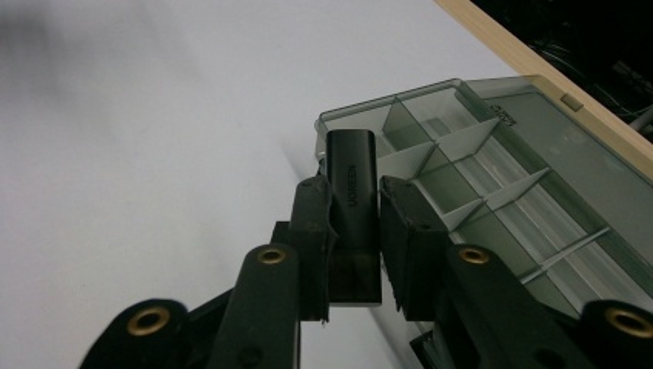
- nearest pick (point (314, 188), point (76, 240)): point (314, 188)
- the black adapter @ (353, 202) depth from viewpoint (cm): 9.0
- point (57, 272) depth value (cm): 18.3
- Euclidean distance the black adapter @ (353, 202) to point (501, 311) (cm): 4.5
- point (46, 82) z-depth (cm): 25.8
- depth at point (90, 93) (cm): 25.8
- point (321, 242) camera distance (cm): 7.2
